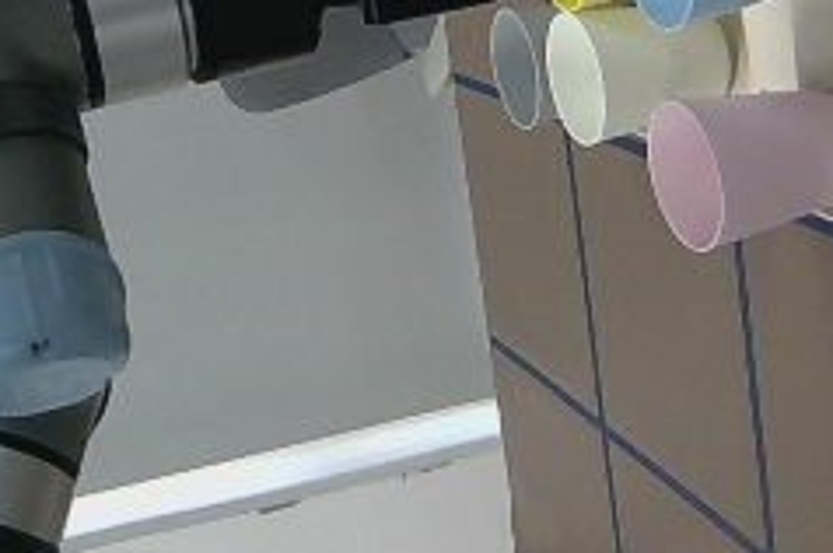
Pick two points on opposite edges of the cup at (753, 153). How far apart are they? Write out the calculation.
Actual span ≈ 6.7 cm
Edges: (750, 94), (759, 231)
Apparent span = √((759 − 750)² + (231 − 94)²) = 137 px
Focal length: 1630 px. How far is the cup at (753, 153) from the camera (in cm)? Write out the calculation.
Distance = focal length × actual span / apparent span = 1630 × 6.7 / 137 = 79.7 cm
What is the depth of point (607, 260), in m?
1.148
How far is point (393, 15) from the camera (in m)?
0.672
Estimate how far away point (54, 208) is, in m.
0.636
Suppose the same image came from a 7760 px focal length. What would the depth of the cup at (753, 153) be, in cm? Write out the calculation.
Distance = focal length × actual span / apparent span = 7760 × 6.7 / 137 = 379.5 cm
